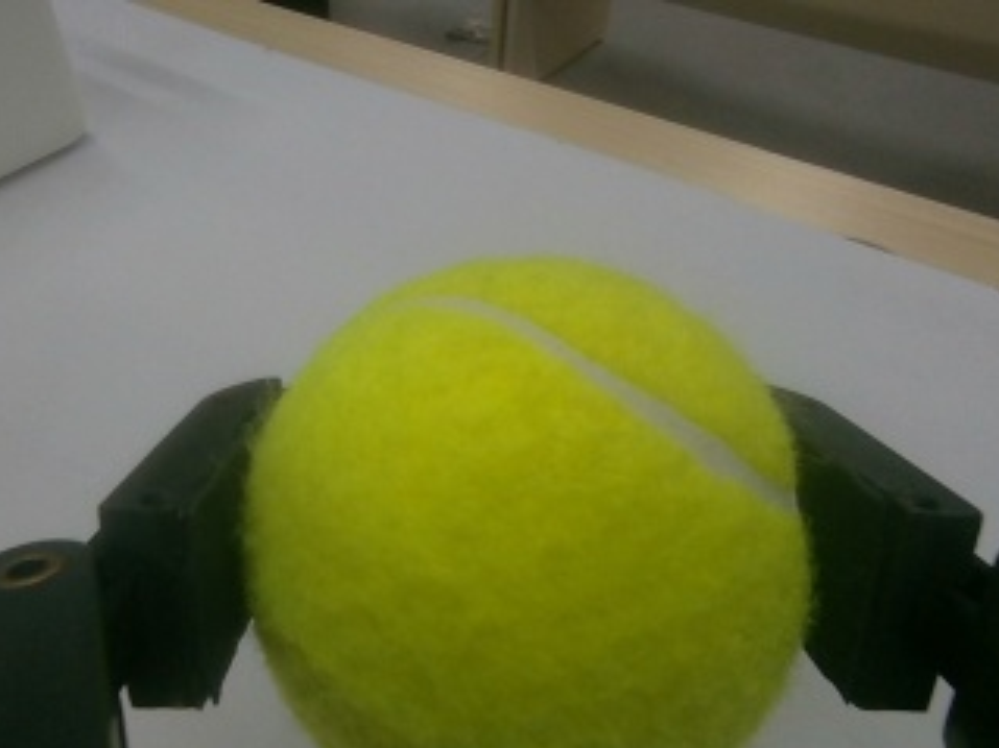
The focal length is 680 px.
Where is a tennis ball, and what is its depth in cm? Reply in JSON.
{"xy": [524, 533], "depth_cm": 6.3}
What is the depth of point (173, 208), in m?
0.302
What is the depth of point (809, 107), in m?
1.846
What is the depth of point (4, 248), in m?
0.279
